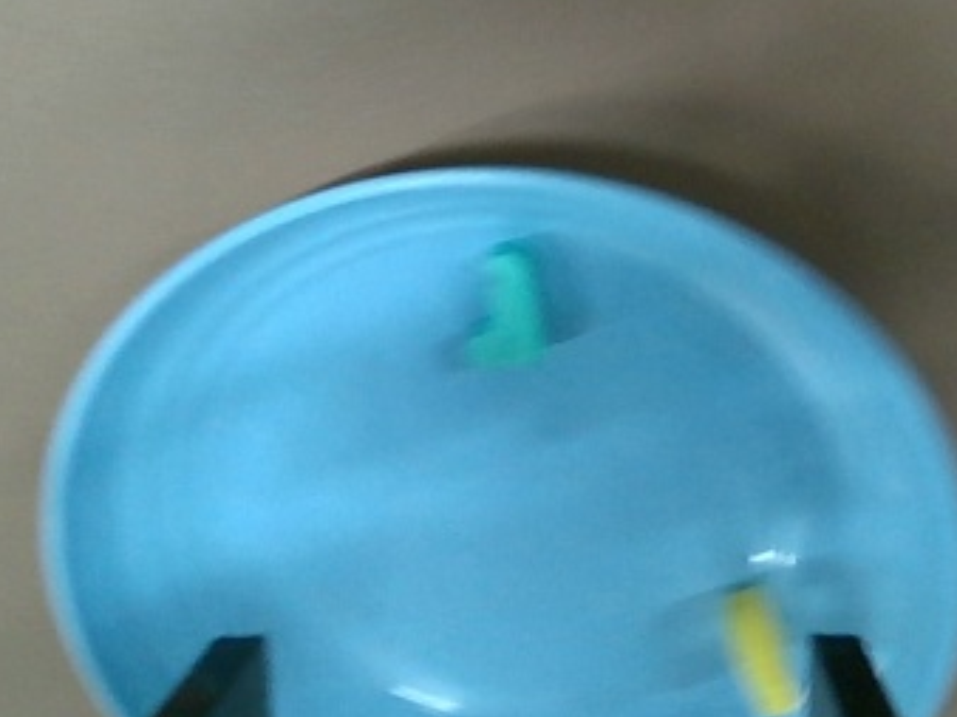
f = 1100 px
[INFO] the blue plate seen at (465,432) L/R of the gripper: Left
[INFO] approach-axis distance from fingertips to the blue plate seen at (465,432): 78 mm
